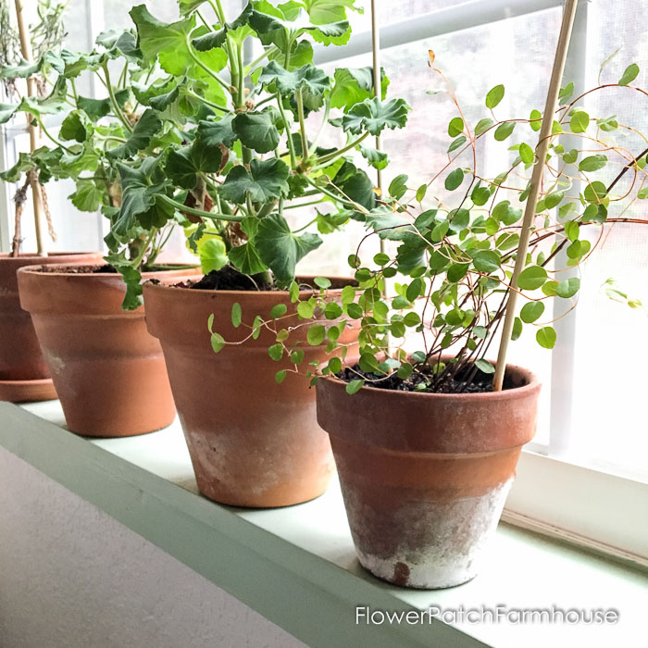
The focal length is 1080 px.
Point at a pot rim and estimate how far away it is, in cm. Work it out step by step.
Position in the image: (453, 396)
Opposite edges: (316, 387), (540, 385)
Size in pixels = sqrt((540 - 316)^2 + (387 - 385)^2) = 224 px
True size ≈ 12.9 cm
Depth = focal length * true size / size in pixels = 1080 * 12.9 / 224 = 62.2 cm
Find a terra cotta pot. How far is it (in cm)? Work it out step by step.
Position in the image: (242, 398)
Opposite edges: (188, 289), (292, 504)
Size in pixels = sqrt((292 - 188)^2 + (504 - 289)^2) = 239 px
True size ≈ 16.0 cm
Depth = focal length * true size / size in pixels = 1080 * 16.0 / 239 = 72.3 cm
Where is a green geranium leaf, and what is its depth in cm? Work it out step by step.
Position in the image: (141, 199)
Opposite edges: (129, 240), (152, 157)
Size in pixels = sqrt((152 - 129)^2 + (240 - 157)^2) = 86 px
True size ≈ 5.6 cm
Depth = focal length * true size / size in pixels = 1080 * 5.6 / 86 = 70.3 cm
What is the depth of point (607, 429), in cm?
72.3
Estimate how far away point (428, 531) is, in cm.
61.4
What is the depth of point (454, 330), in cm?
62.4
